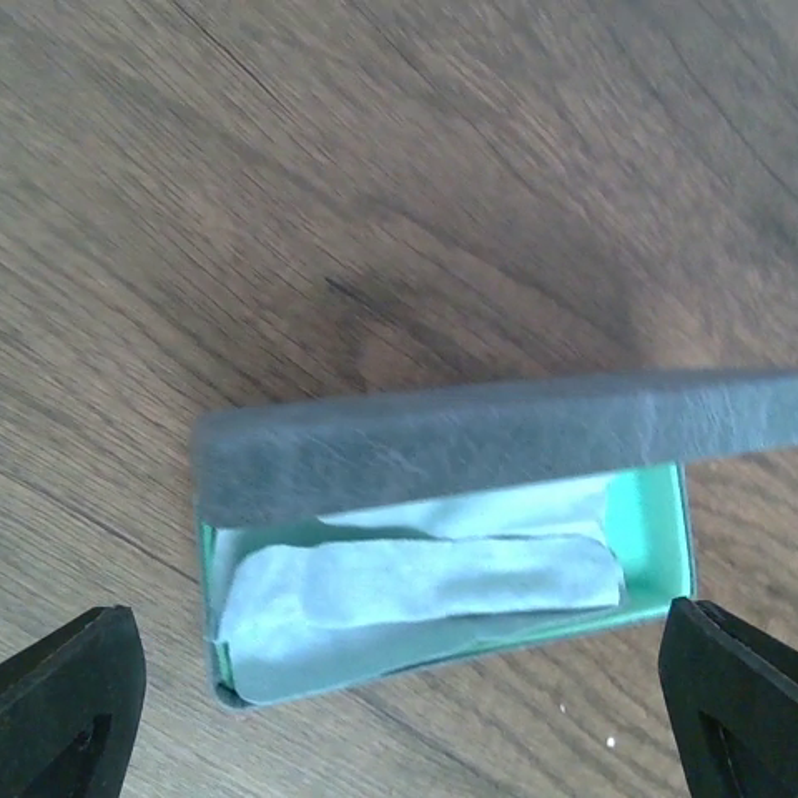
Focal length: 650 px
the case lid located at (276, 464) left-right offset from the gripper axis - 2.2 cm left
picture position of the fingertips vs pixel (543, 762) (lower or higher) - higher
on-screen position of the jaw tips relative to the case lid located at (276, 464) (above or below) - below
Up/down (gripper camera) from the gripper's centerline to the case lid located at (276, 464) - up
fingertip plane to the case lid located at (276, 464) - 2.7 cm
